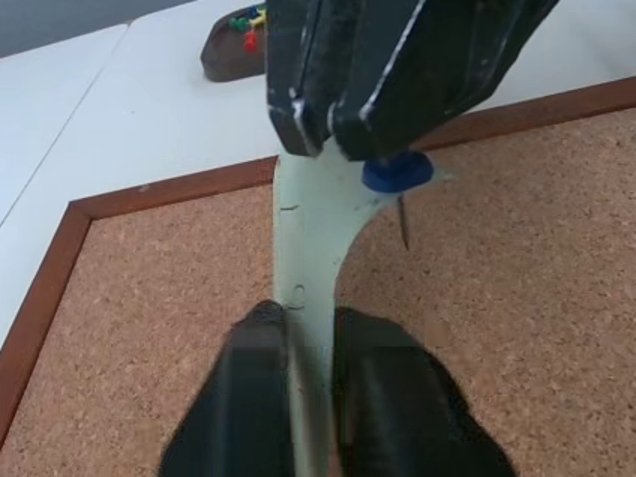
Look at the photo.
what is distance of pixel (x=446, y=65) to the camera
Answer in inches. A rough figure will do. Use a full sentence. From the lens, pixel (x=446, y=65) is about 3 inches away.
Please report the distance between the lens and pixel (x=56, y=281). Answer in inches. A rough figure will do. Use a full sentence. Relative to the camera, pixel (x=56, y=281) sits at a depth of 10 inches.
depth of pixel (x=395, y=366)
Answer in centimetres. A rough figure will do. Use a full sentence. Pixel (x=395, y=366) is at a depth of 7 centimetres.
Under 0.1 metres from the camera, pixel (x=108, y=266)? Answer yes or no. No.
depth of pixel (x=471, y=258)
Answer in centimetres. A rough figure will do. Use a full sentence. The z-distance from the camera to pixel (x=471, y=258) is 20 centimetres.
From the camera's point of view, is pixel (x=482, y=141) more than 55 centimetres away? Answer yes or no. No.
